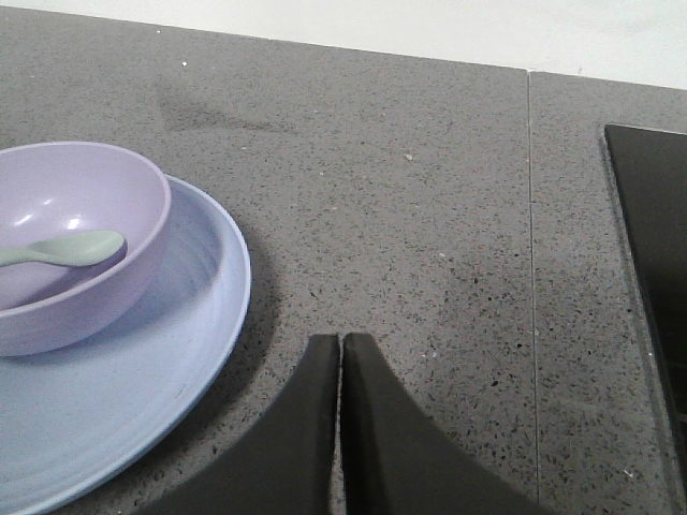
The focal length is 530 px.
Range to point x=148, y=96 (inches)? ~18.5 inches
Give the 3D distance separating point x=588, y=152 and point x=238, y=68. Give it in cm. ~32.3 centimetres
